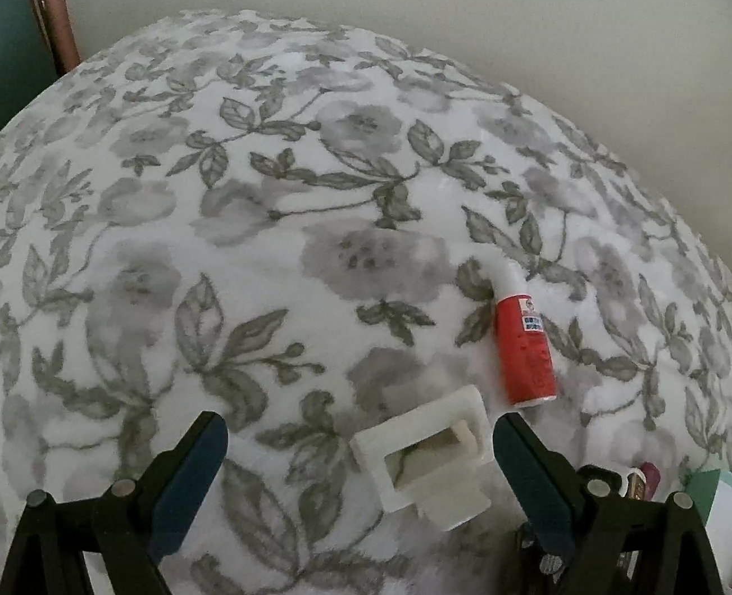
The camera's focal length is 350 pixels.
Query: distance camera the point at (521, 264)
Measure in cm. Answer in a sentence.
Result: Along the camera's viewing axis, the point at (521, 264) is 18.8 cm out.
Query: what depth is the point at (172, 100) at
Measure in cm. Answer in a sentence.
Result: In camera coordinates, the point at (172, 100) has a depth of 24.0 cm.
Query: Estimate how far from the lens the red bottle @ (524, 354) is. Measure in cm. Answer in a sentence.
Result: The red bottle @ (524, 354) is at a depth of 14.7 cm.
